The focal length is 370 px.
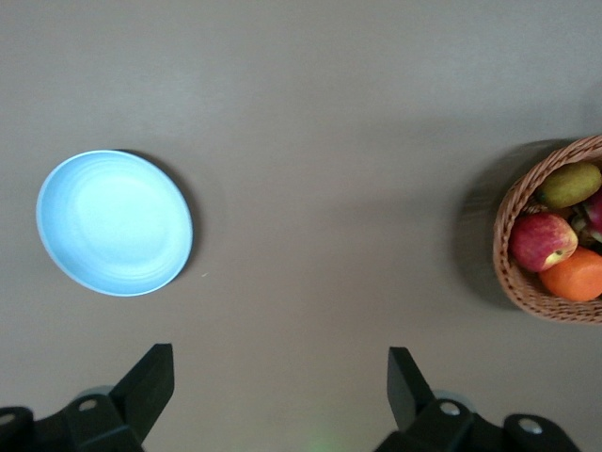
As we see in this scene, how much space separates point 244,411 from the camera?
597 mm

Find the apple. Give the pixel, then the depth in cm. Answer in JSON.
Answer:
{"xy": [542, 241], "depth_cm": 42.5}

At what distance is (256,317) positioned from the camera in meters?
0.544

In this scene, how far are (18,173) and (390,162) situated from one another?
490mm

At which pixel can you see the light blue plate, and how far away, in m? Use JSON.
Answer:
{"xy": [113, 222], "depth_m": 0.491}

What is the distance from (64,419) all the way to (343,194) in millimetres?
420

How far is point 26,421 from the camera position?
0.097 m

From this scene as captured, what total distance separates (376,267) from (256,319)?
7.63 inches

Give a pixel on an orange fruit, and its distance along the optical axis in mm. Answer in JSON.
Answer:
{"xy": [576, 275], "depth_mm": 447}

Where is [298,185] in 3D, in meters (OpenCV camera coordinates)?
(-0.007, -0.058, 0.485)

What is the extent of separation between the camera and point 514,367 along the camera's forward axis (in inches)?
22.69

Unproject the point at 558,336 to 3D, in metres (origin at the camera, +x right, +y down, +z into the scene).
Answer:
(0.394, 0.165, 0.560)

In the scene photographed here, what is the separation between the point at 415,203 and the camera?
0.494 meters

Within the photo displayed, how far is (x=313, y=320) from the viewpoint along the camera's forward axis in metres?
0.547

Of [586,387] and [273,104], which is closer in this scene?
[273,104]

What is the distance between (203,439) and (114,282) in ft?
1.037

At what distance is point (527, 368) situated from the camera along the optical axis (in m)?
0.577

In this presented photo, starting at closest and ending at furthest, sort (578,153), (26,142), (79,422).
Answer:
(79,422), (578,153), (26,142)

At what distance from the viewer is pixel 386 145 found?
0.470 metres
